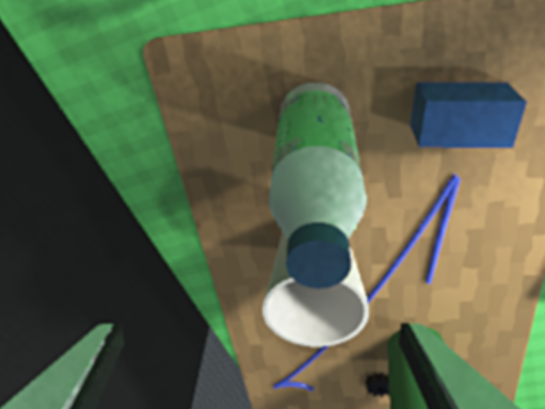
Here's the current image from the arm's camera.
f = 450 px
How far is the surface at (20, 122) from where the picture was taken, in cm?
Approximately 77.7 centimetres.
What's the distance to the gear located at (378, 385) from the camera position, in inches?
Approximately 20.2 inches.
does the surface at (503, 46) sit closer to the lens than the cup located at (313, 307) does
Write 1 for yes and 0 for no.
1
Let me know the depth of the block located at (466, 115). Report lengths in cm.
Approximately 29.1 centimetres.
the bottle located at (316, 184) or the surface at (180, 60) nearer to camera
The bottle located at (316, 184).
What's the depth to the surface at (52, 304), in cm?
Approximately 75.1 centimetres.
